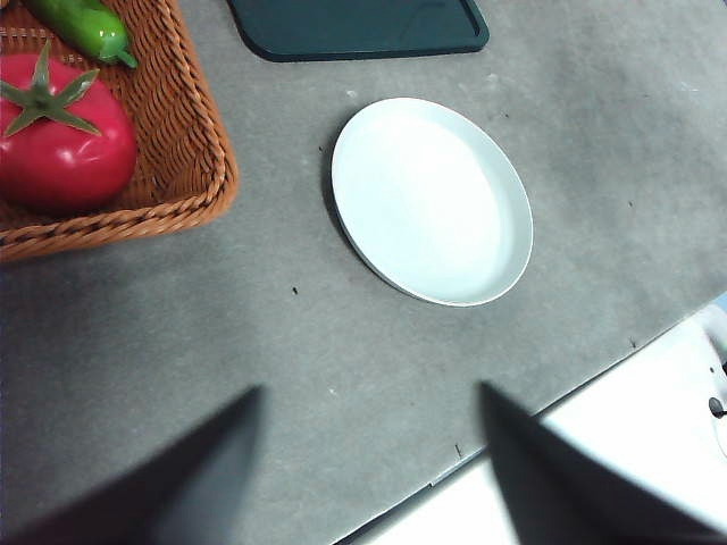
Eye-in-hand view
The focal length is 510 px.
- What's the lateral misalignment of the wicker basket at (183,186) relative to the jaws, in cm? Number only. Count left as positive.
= 11.6
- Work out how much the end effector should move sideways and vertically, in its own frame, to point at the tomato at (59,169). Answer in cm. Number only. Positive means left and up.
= 15.1, 3.0
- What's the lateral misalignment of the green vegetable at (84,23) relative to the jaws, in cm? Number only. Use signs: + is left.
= 17.5
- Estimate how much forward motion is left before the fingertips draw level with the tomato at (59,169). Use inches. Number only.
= 5.7
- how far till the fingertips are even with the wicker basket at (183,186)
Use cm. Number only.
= 20.8
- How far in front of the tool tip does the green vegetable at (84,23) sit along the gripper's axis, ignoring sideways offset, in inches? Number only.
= 9.5
